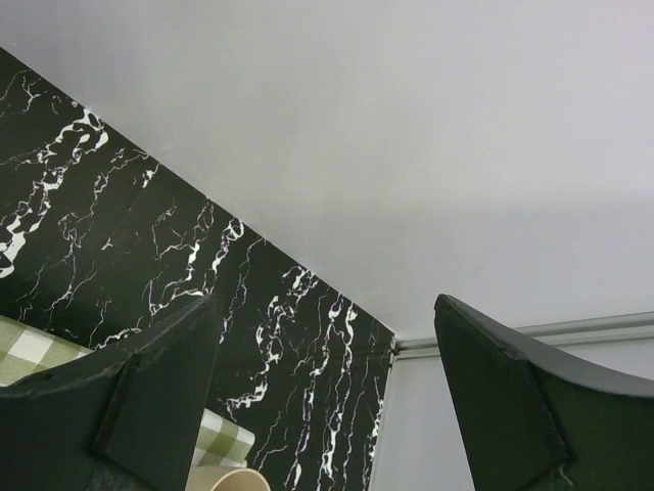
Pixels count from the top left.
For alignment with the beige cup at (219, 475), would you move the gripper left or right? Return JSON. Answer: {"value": "left"}
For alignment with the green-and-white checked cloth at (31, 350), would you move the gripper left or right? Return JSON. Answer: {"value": "left"}
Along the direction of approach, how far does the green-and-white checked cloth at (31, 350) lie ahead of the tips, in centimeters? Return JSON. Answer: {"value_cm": 8.2}
